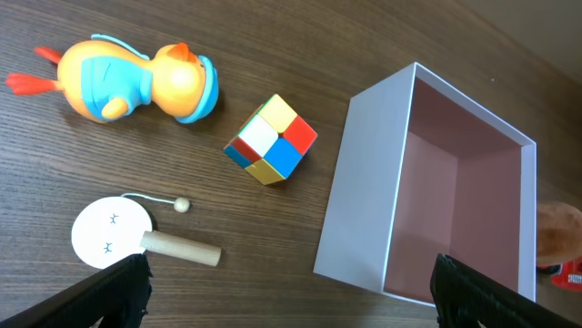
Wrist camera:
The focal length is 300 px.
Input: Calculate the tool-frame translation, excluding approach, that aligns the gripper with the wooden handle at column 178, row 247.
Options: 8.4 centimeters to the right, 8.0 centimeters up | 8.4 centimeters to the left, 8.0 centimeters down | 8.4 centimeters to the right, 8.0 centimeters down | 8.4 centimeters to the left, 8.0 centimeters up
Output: 8.4 centimeters to the left, 8.0 centimeters down
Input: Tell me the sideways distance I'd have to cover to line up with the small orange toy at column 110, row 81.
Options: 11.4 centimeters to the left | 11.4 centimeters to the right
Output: 11.4 centimeters to the left
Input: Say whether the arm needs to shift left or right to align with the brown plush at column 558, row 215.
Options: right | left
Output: right
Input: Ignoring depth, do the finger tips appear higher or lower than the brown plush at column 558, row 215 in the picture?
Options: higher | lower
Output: lower
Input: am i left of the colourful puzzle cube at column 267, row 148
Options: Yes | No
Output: No
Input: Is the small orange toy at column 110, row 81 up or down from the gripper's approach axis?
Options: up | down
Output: up
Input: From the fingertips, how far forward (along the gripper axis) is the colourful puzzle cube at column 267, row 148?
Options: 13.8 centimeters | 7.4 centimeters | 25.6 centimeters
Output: 13.8 centimeters
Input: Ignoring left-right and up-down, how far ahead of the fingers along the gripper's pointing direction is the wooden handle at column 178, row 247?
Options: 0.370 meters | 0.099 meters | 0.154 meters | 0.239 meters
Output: 0.099 meters
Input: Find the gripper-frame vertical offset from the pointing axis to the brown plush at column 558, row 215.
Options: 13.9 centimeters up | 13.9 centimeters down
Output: 13.9 centimeters down
